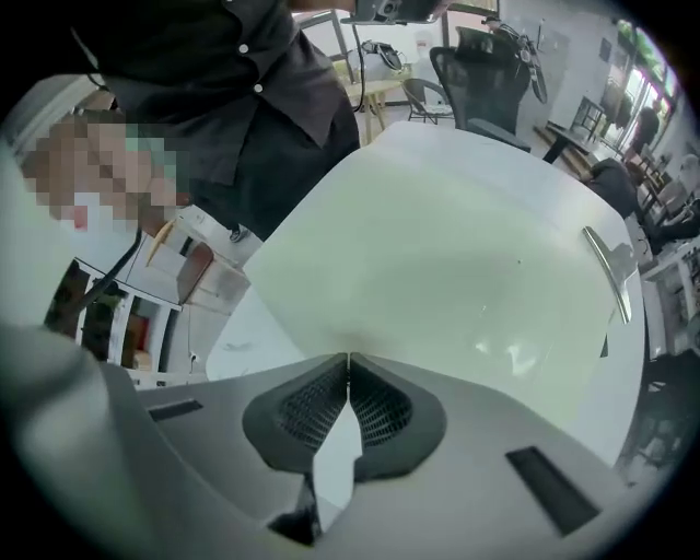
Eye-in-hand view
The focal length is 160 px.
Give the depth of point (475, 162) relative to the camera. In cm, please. 23.2 cm
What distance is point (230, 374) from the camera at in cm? 17.0 cm
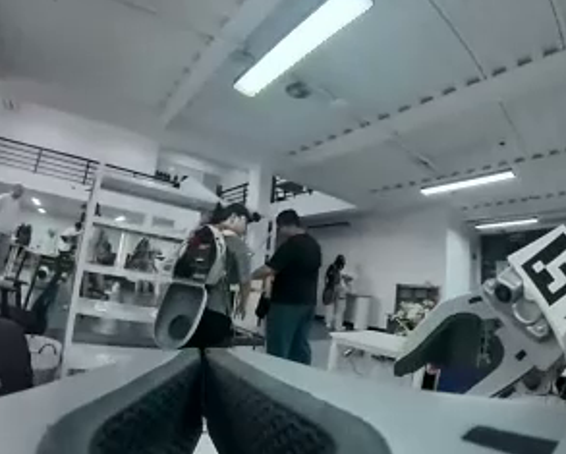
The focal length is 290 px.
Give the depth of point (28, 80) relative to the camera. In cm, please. 201.6 cm
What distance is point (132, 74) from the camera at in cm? 226.2 cm
